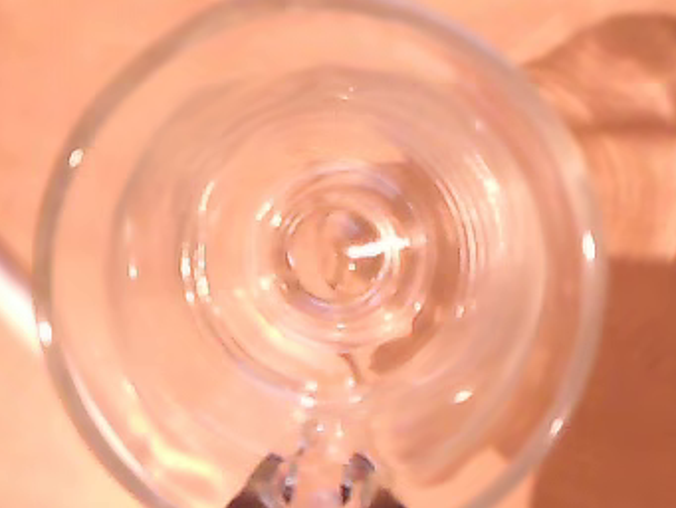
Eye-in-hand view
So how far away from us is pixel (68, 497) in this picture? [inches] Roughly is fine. roughly 9 in
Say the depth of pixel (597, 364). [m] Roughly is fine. roughly 0.21 m
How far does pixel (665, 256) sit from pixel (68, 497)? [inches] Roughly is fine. roughly 6 in
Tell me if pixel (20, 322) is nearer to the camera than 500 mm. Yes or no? yes
